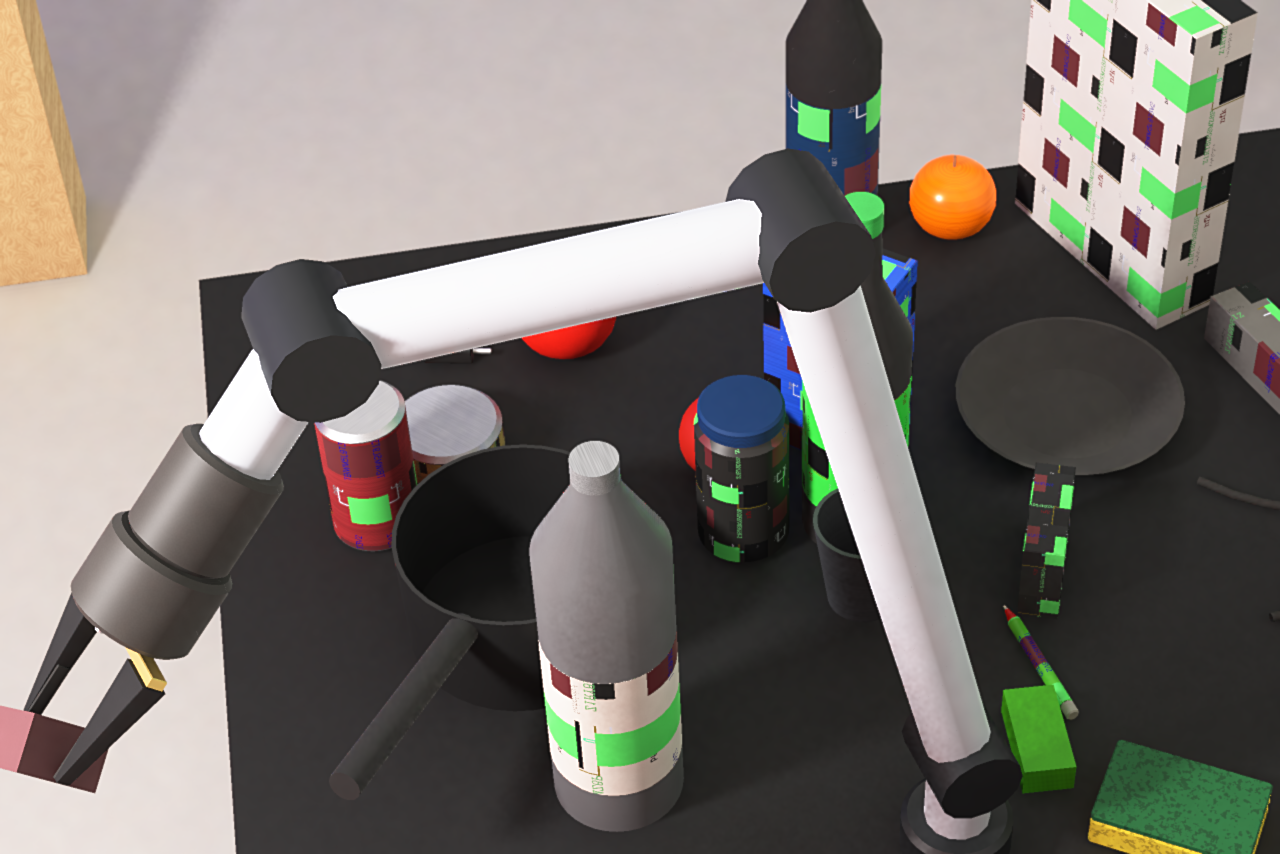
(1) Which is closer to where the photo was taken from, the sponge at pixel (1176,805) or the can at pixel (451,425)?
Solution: Of the sponge at pixel (1176,805) and the can at pixel (451,425), the shallower in depth is the sponge.
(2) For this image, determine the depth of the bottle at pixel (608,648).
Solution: The bottle at pixel (608,648) appears at a camera distance of 1.56 m.
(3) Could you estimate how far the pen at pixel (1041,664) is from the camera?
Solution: The pen at pixel (1041,664) lies at roughly 1.76 m from the camera.
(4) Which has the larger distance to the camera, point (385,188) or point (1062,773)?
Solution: Of point (385,188) and point (1062,773), the one with the larger depth is point (385,188).
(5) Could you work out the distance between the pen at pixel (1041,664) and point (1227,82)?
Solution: The direct distance between the pen at pixel (1041,664) and point (1227,82) works out to 0.46 m.
